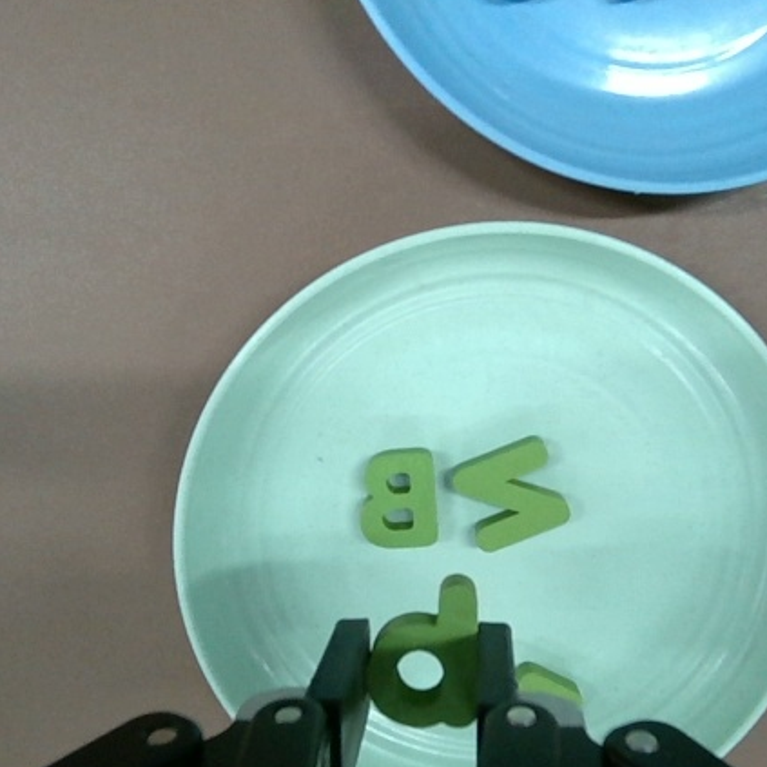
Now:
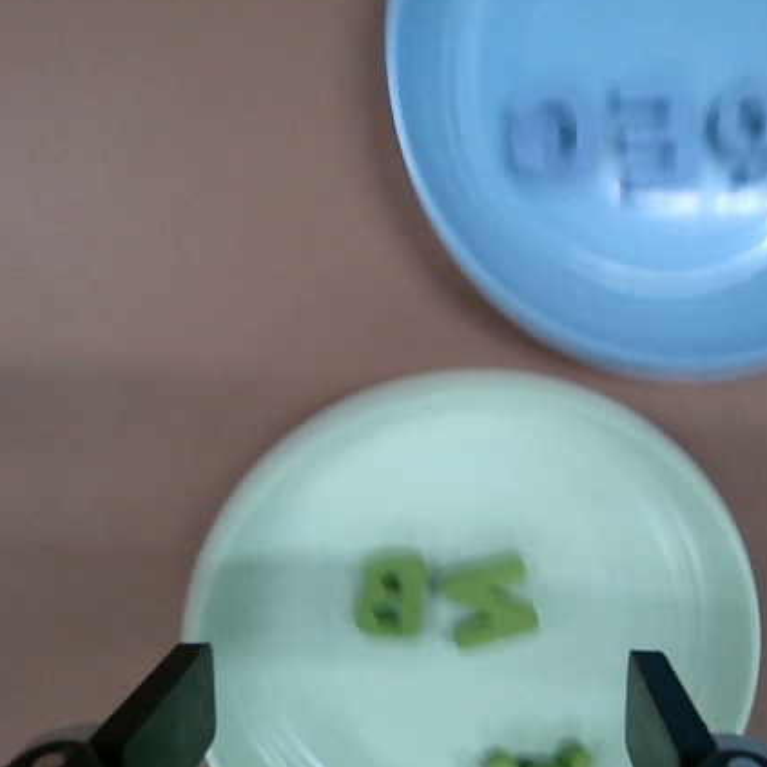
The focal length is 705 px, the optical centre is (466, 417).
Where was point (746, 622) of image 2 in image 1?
out of view
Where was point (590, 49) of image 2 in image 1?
out of view
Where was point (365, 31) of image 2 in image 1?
out of view
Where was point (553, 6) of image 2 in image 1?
out of view
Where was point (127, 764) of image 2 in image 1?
on the gripper
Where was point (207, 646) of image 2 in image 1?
on the gripper
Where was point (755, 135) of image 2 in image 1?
out of view
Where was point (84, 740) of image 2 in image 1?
on the gripper
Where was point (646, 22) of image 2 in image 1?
out of view
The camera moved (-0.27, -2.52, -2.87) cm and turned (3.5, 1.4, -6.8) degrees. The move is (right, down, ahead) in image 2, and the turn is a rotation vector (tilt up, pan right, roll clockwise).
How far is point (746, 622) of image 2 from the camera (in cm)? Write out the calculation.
In image 1: out of view, so can't triangulate
Estimated depth ≈ 23.0 cm
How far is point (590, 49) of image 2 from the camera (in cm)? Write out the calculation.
In image 1: out of view, so can't triangulate
Estimated depth ≈ 22.1 cm
